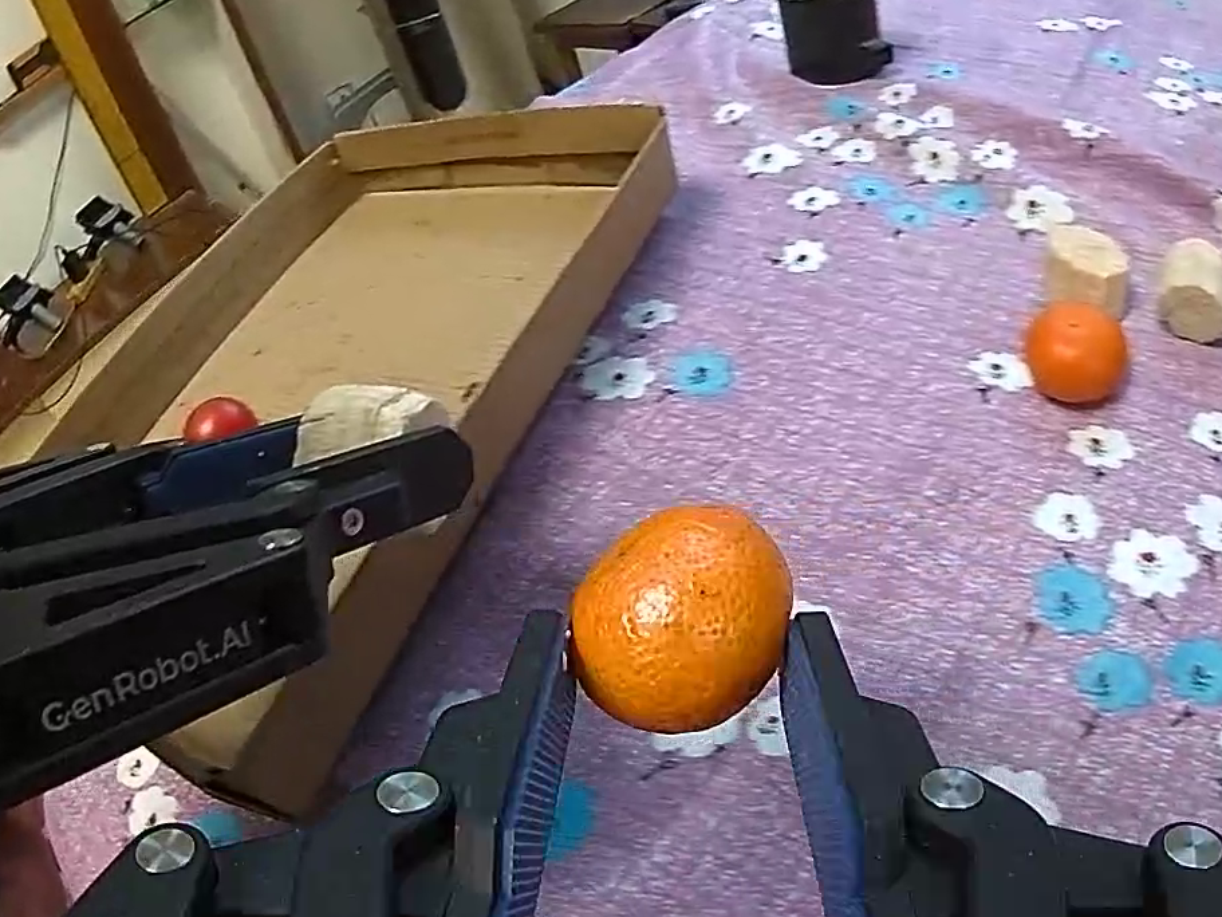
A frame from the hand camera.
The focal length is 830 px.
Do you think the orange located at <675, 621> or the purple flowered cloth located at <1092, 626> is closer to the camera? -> The orange is nearer the lens.
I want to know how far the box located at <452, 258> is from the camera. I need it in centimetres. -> I'd say 35.4 centimetres.
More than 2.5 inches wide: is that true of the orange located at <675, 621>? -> no
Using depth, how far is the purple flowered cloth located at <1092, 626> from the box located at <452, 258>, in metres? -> I'd say 0.292 metres.
